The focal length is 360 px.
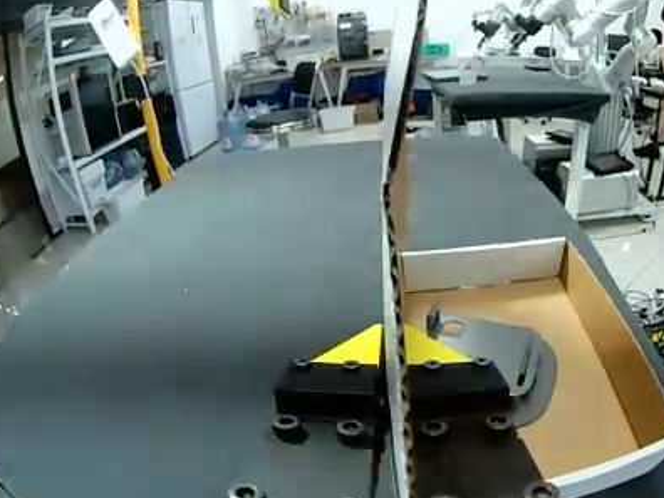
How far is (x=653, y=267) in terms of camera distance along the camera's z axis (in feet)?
3.768

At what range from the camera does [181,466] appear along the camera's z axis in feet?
0.588

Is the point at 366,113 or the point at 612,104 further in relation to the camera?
the point at 366,113

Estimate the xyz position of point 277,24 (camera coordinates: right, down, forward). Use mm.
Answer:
(-900, -3111, 4261)

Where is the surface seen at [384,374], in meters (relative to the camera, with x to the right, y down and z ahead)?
(0.013, 0.034, 0.090)

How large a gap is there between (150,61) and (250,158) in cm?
352.5

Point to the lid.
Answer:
(396, 126)

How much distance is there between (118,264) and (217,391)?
0.918ft

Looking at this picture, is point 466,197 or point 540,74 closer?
point 466,197

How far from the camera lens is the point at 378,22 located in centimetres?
395.7

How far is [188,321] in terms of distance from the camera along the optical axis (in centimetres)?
30.1

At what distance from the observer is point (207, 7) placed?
3756 millimetres

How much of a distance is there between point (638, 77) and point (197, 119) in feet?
14.349

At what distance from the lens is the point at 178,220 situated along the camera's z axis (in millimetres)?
498

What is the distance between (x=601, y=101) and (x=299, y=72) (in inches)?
57.65

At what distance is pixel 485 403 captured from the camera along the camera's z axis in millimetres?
73

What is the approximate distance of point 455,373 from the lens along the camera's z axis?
0.083 m

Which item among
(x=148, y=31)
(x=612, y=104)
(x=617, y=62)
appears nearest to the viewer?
(x=617, y=62)
